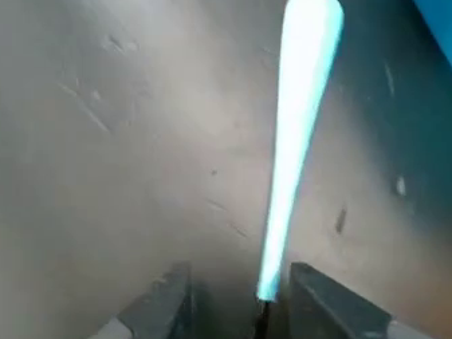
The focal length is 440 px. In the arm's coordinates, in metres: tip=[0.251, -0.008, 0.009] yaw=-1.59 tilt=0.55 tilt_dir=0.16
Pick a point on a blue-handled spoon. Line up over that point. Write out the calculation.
Blue-handled spoon: at (297, 130)
Going straight down, the gripper lands at: (248, 288)
Gap right in the picture: about 0.015 m
Gap up in the picture: about 0.046 m
Picture right, in the arm's axes = (cos(yaw), sin(yaw)) = (cos(-1.59), sin(-1.59)) = (-0.019, -1.000)
Picture up, in the arm's axes = (-sin(yaw), cos(yaw)) = (1.000, -0.019)
Move = gap right * picture right + gap up * picture up = 0.015 * (-0.019, -1.000) + 0.046 * (1.000, -0.019) = (0.046, -0.016) m
Goal = tip + move = (0.251, -0.008) + (0.046, -0.016) = (0.297, -0.024) m
Length of the move = sqrt(0.046^2 + (-0.016)^2) = 0.049 m
Lined up before moving (within 0.02 m)? 0.049 >= 0.02, so no
